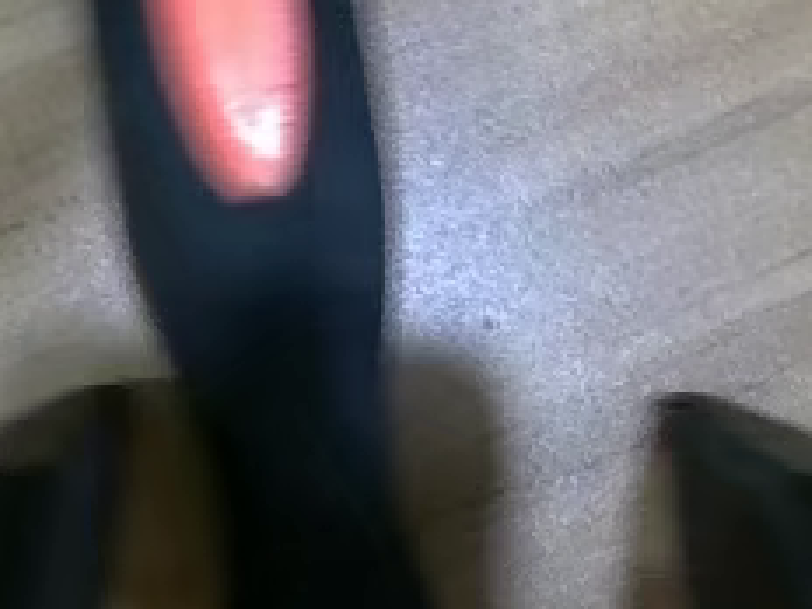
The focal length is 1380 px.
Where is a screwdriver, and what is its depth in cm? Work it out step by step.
Pixel: (243, 134)
Edge pixels: (153, 311), (381, 276)
Apparent size = √((381 − 153)² + (311 − 276)²) = 231 px
Real size ≈ 1.9 cm
Depth = focal length × real size ÷ apparent size = 1380 × 1.9 ÷ 231 = 11.4 cm
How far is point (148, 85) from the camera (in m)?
0.109
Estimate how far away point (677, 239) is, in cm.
12.6
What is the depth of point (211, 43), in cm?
10.7
